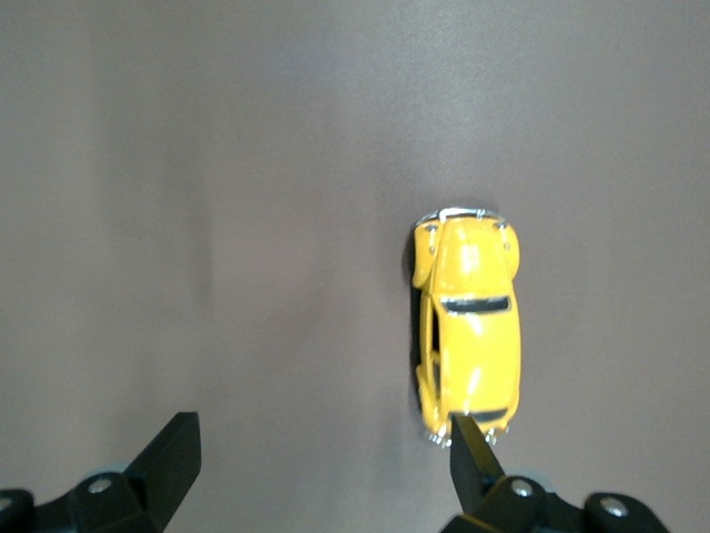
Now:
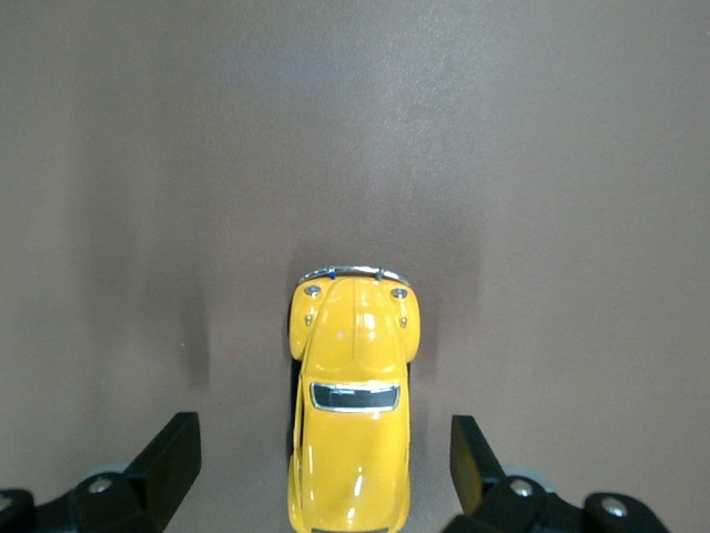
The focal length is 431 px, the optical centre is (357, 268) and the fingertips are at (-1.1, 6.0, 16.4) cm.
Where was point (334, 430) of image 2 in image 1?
[464, 331]
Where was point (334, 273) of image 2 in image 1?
[444, 216]
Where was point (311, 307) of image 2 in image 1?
[432, 241]
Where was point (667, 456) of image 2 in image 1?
out of view
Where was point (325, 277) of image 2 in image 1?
[437, 218]
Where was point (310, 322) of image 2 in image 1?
[433, 252]
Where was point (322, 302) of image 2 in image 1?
[440, 236]
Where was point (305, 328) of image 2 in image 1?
[430, 257]
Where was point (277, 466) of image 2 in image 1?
[405, 380]
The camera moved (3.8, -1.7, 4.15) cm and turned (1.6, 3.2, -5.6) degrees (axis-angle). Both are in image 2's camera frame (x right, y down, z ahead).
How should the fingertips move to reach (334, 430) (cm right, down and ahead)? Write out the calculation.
In image 1: (464, 331)
Lens distortion: small
Without the rotation = (464, 331) rotated by (-1.6, -3.2, 5.6) degrees = (432, 351)
Parallax in x = 432 − 334 = 98 px
Pixels from centre = 432 − 357 = 75 px
Depth = (focal length × move right − pixels from centre × move ahead) / parallax = (431 × 3.8 − 75 × 4.15) / 98 = (1637.8 − 311.25) / 98 = 1326.55 / 98 = 13.5 cm
Right of the camera = (x − centre x) × depth / focal length = (334 − 357) × 13.5 / 431 = -0.7 cm
Down from the camera = (y − centre y) × depth / focal length = (430 − 268) × 13.5 / 431 = 5.1 cm
Offset = (right, down, depth) − fingertips = (-0.7, 5.1, 13.5) − (-1.1, 6.0, 16.4) = (0.4, -0.9, -2.9) cm
Between the fingers? maybe
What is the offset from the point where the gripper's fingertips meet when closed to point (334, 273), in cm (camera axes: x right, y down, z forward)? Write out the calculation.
In image 1: (444, 216)
Lens distortion: small
Without the rotation = (444, 216) rotated by (-1.6, -3.2, 5.6) degrees = (423, 236)
Parallax in x = 423 − 334 = 89 px
Pixels from centre = 423 − 357 = 66 px
Depth = (focal length × move right − pixels from centre × move ahead) / parallax = (431 × 3.8 − 66 × 4.15) / 89 = (1637.8 − 273.9) / 89 = 1363.9 / 89 = 15.3 cm
Right of the camera = (x − centre x) × depth / focal length = (334 − 357) × 15.3 / 431 = -0.8 cm
Down from the camera = (y − centre y) × depth / focal length = (273 − 268) × 15.3 / 431 = 0.2 cm
Offset = (right, down, depth) − fingertips = (-0.8, 0.2, 15.3) − (-1.1, 6.0, 16.4) = (0.3, -5.8, -1.1) cm
Between the fingers? no
